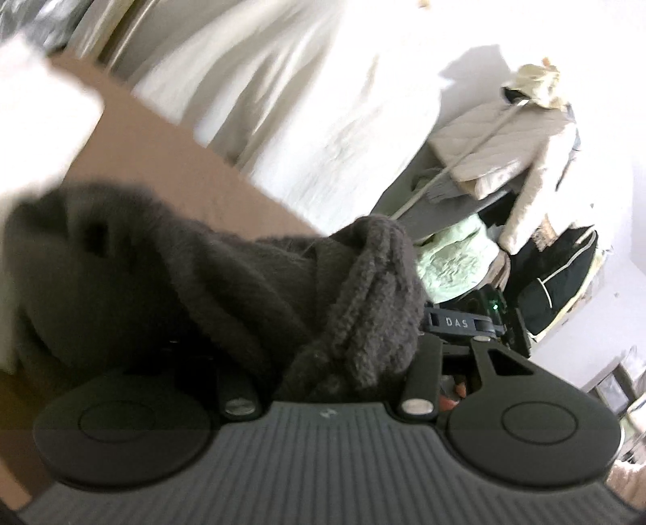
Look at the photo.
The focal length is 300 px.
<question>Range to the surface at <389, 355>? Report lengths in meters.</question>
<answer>I'd say 0.074 meters.</answer>
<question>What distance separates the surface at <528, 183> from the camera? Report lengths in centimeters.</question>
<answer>Maybe 82.8 centimeters.</answer>
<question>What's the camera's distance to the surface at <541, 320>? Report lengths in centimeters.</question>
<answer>Roughly 126.1 centimeters from the viewpoint.</answer>
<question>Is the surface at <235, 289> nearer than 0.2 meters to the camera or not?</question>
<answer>Yes</answer>
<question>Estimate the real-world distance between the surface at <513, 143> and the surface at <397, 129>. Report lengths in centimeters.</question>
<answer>It's about 46.3 centimeters.</answer>
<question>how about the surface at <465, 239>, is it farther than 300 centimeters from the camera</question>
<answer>No</answer>
